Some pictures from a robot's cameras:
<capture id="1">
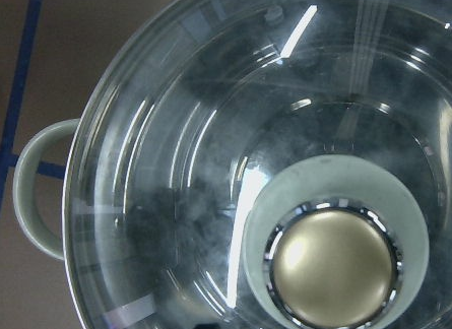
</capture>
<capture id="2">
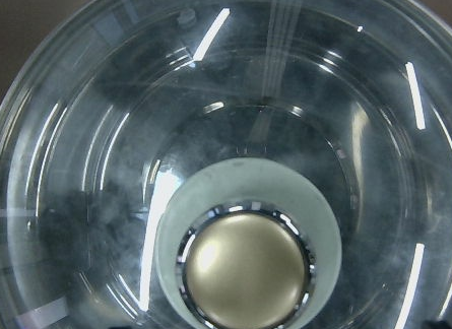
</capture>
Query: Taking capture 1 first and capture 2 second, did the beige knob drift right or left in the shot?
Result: Left.
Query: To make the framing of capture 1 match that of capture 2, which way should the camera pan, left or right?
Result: Right.
